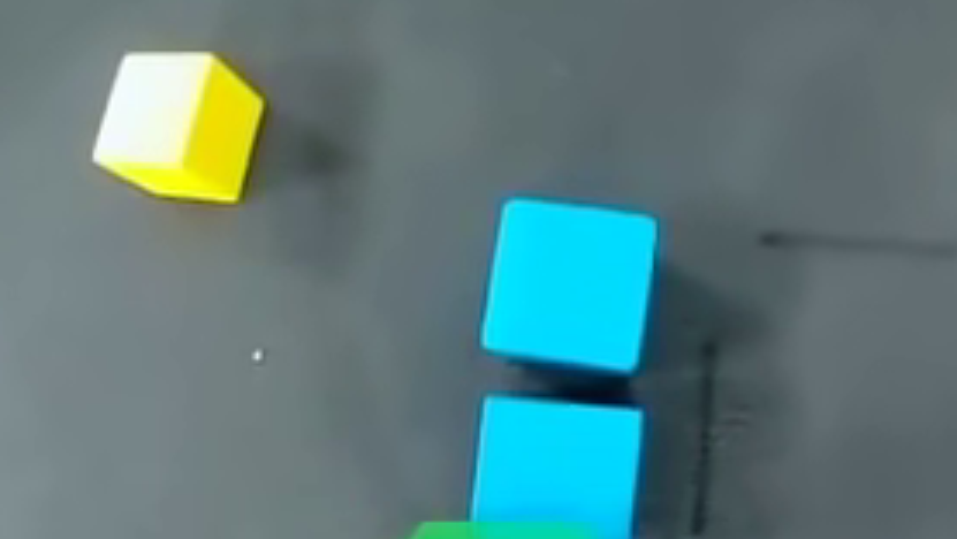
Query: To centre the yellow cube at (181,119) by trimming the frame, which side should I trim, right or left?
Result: right
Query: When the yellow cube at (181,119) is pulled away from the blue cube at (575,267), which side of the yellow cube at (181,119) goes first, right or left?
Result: left
